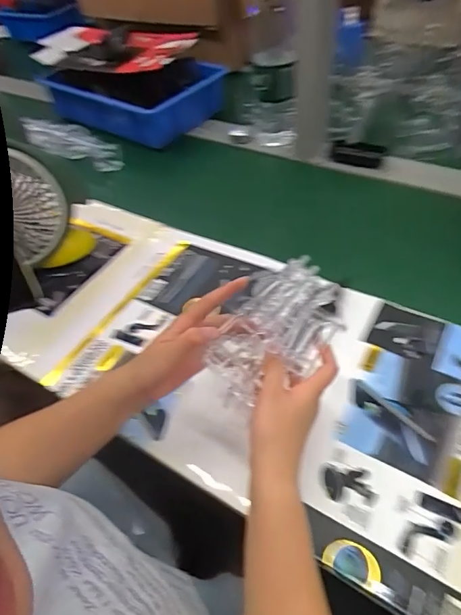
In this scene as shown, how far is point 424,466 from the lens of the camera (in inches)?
17.07

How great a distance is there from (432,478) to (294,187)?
593 mm

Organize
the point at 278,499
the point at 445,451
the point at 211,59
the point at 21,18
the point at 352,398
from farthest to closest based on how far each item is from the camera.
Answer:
1. the point at 21,18
2. the point at 211,59
3. the point at 352,398
4. the point at 445,451
5. the point at 278,499

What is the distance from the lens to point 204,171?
2.949 feet

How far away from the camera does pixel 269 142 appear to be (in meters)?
0.929

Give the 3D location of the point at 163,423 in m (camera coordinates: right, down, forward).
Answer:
(-0.079, 0.137, 0.492)

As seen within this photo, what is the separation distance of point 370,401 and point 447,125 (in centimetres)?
66.5

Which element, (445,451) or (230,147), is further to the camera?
(230,147)

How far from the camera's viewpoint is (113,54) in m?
1.008

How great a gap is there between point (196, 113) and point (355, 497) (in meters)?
0.890

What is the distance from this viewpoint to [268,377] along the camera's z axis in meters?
0.374

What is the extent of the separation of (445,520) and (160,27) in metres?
1.242

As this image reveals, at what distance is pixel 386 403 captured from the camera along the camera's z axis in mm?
482

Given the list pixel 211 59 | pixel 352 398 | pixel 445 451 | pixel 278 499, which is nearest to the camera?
pixel 278 499

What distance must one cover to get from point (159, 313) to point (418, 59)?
961 mm

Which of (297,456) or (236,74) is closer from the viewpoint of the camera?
(297,456)

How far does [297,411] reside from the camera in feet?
1.177

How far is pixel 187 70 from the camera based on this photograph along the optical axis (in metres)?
0.960

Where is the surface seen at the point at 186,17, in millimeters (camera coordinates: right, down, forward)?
(-123, -805, 1158)

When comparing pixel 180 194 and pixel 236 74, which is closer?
pixel 180 194

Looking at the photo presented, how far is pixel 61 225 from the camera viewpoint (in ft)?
2.093

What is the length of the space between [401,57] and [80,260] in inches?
37.49

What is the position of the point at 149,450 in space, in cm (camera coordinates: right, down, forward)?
(-9.1, 16.1, 46.9)
